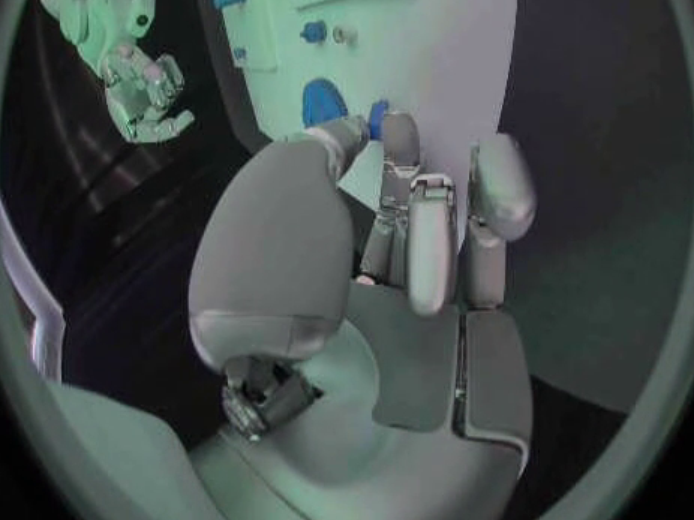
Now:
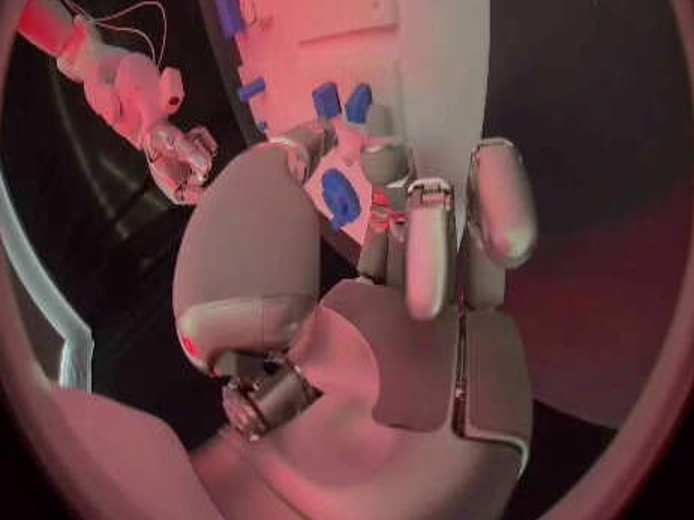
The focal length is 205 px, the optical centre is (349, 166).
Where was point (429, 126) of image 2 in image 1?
out of view
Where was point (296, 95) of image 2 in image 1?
out of view
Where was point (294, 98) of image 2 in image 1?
out of view
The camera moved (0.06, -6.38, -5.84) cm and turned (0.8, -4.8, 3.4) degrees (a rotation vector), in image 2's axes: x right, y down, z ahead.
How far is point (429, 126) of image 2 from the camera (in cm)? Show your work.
Match in image 1: out of view, so can't triangulate
Depth by eye: about 12.6 cm
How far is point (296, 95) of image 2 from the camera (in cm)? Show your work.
Match in image 1: out of view, so can't triangulate
Depth by eye: about 22.2 cm
